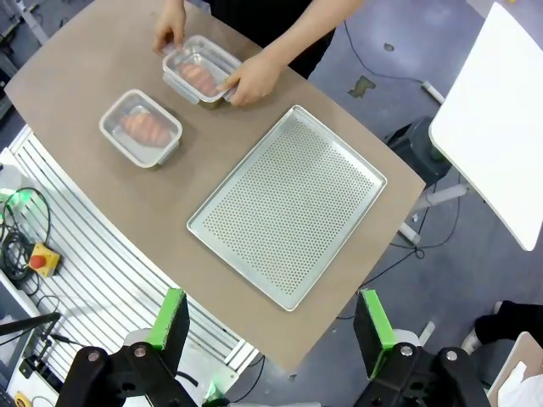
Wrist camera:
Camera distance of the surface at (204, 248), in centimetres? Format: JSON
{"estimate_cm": 67.0}
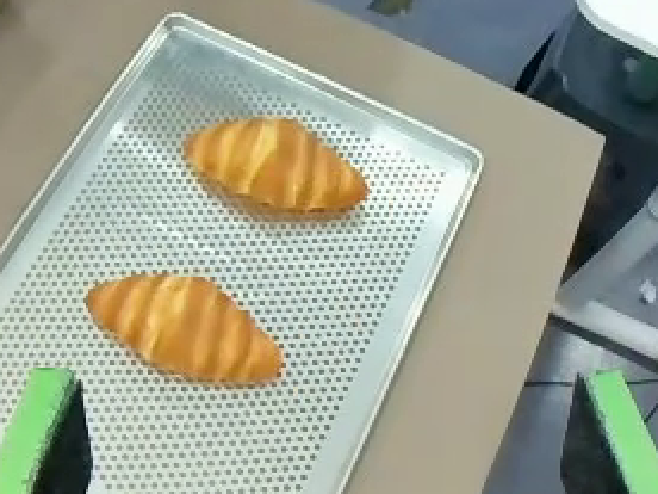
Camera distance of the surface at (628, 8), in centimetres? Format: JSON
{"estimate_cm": 82.5}
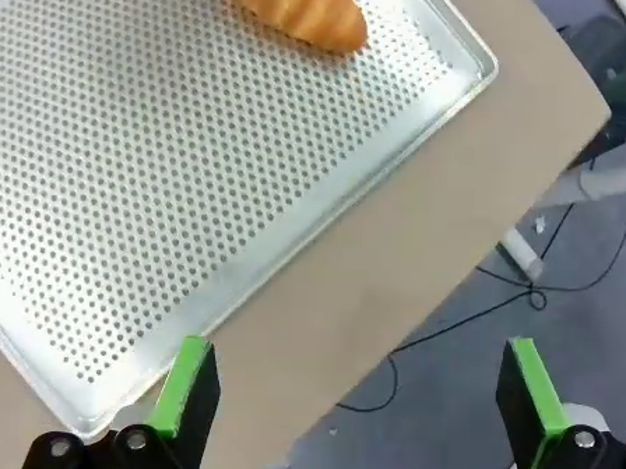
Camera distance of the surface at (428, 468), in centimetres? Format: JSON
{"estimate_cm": 126.9}
